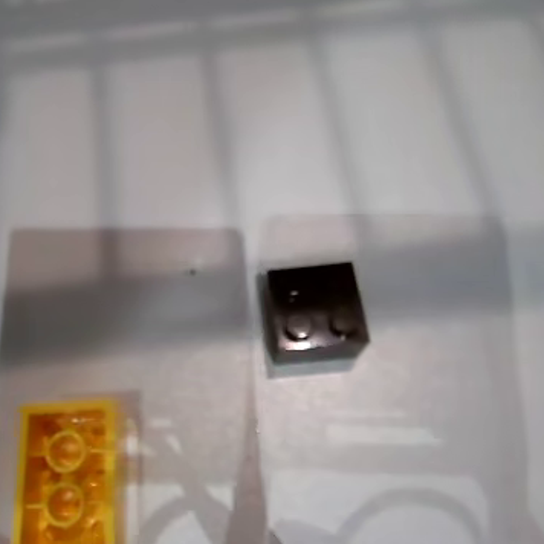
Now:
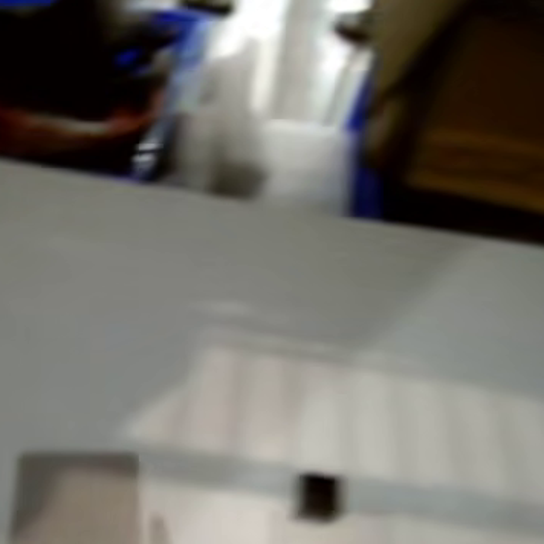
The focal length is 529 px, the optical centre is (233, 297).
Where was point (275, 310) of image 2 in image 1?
[99, 47]
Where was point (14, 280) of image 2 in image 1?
out of view
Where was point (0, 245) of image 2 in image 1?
out of view
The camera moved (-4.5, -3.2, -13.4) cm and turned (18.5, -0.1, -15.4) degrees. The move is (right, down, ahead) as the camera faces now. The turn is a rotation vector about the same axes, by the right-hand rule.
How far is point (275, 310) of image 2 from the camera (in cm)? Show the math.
Same point in image 1: (99, 47)
Lens distortion: small
Corrected for the turn = (99, 47) rotated by (-18.5, 0.1, 15.4) degrees = (156, 209)
Parallax in x = 156 - 275 = -119 px
Pixels from centre = 156 - 233 = -77 px
Depth = (focal length * move right - pixels from centre * move ahead) / parallax = (529 * (-4.5) - (-77) * (-13.4)) / (-119) = (-2380.5 - 1031.8) / (-119) = -3412.3 / (-119) = 28.7 cm
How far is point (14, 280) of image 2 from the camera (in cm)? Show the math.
Same point in image 1: out of view, so can't triangulate
Depth by eye ≈ 29.1 cm
